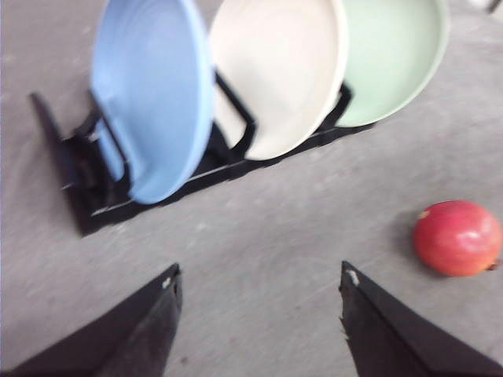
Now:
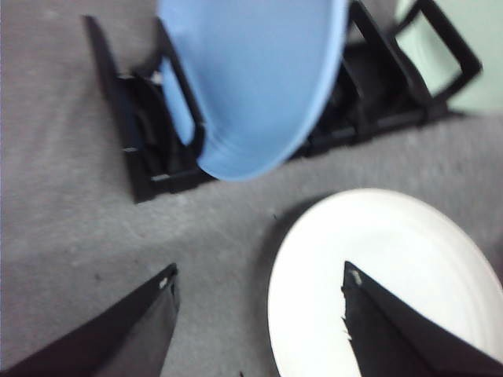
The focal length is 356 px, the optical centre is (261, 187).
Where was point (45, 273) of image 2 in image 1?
[7, 302]
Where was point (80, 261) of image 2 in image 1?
[36, 289]
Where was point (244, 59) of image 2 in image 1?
[156, 109]
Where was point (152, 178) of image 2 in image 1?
[94, 213]
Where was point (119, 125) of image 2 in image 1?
[56, 170]
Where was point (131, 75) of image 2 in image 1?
[71, 136]
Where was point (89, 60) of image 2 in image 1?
[36, 129]
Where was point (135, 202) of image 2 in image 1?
[81, 236]
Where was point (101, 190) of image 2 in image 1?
[51, 230]
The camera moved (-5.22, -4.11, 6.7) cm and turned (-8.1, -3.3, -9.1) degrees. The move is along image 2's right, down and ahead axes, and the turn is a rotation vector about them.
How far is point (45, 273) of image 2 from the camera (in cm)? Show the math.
Match in image 1: (7, 302)
Lens distortion: small
Corrected for the turn = (7, 302) rotated by (8.1, 3.3, 9.1) degrees = (33, 209)
Disparity in y = 209 − 273 = -64 px
Pixels from centre = 209 − 187 = 22 px
Depth = (focal length × move down − pixels from centre × move ahead) ÷ disparity = (356 × (-4.11) − 22 × 6.7) ÷ (-64) = (-1463.16 − 147.4) ÷ (-64) = -1610.56 ÷ (-64) = 25.2 cm
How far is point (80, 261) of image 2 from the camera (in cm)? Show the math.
Match in image 1: (36, 289)
Lens distortion: small
Corrected for the turn = (36, 289) rotated by (8.1, 3.3, 9.1) degrees = (60, 201)
Disparity in y = 201 − 261 = -60 px
Pixels from centre = 201 − 187 = 14 px
Depth = (focal length × move down − pixels from centre × move ahead) ÷ disparity = (356 × (-4.11) − 14 × 6.7) ÷ (-60) = (-1463.16 − 93.8) ÷ (-60) = -1556.96 ÷ (-60) = 25.9 cm
